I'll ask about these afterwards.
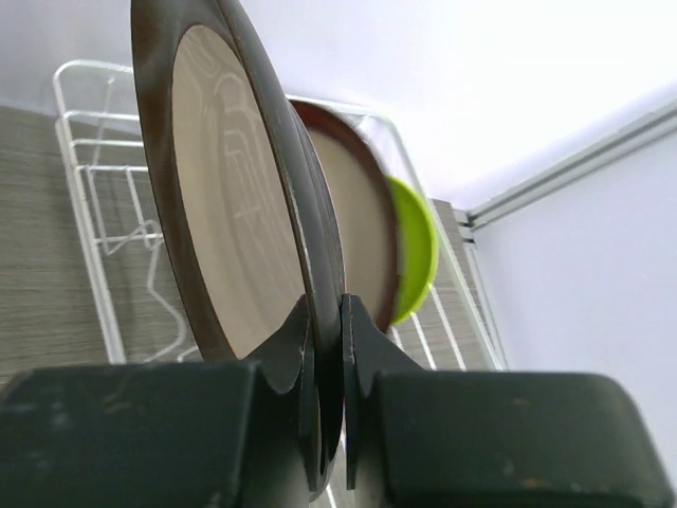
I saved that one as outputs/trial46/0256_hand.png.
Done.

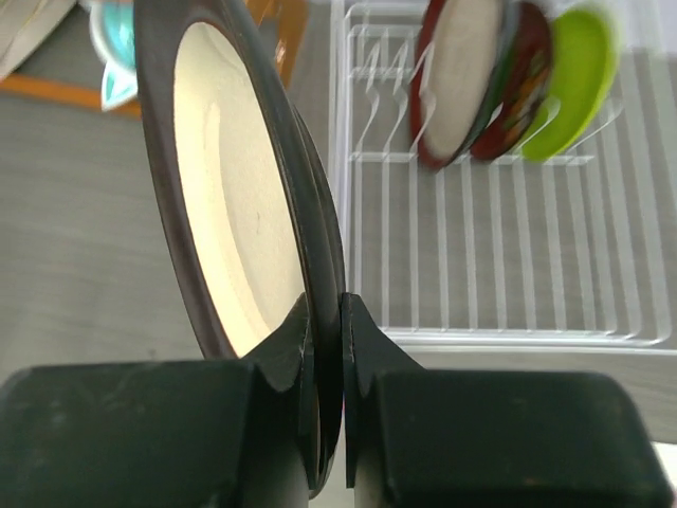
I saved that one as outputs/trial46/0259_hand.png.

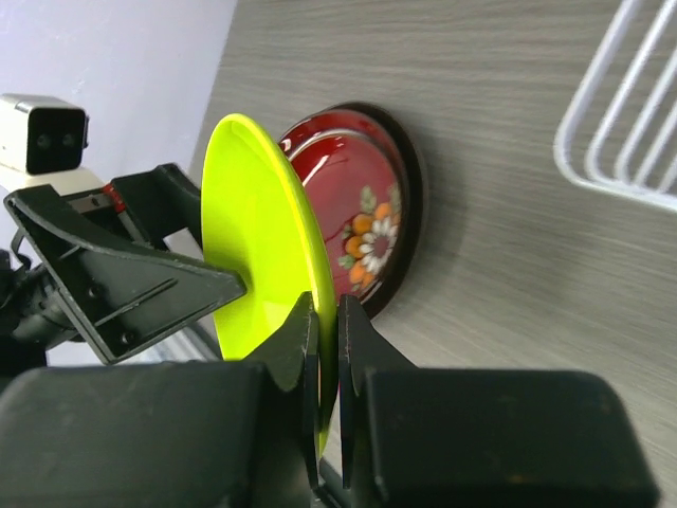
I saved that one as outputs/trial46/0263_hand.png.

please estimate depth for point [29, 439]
0.031 meters.
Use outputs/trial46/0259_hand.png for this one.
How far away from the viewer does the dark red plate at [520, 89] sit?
0.388 meters.
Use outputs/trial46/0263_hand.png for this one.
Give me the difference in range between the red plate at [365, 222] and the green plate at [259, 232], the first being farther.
0.157 meters.
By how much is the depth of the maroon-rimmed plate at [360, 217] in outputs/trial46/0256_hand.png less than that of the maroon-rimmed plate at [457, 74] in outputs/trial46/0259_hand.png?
0.156 meters.
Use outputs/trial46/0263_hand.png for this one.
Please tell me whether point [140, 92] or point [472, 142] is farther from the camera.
Point [140, 92].
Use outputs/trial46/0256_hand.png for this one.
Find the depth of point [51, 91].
0.318 meters.
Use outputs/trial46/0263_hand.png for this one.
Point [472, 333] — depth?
0.314 meters.
